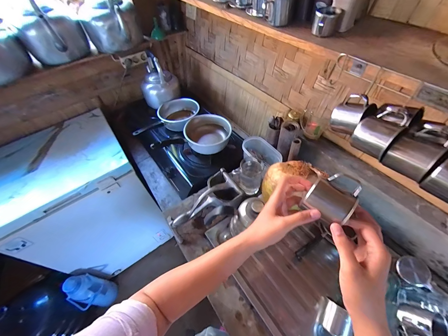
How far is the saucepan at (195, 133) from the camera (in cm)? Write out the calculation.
Edges: (151, 146), (231, 128)
Physical size ≈ 34.6 cm
Size in pixels = √((231 - 151)² + (146 - 128)²) = 82 px
Focal length ≈ 200 px
Depth = focal length × physical size / size in pixels = 200 × 34.6 / 82 = 84.4 cm
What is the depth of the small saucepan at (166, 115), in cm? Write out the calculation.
Edges: (133, 134), (199, 105)
Physical size ≈ 34.7 cm
Size in pixels = √((199 - 133)² + (134 - 105)²) = 72 px
Depth = focal length × physical size / size in pixels = 200 × 34.7 / 72 = 96.4 cm
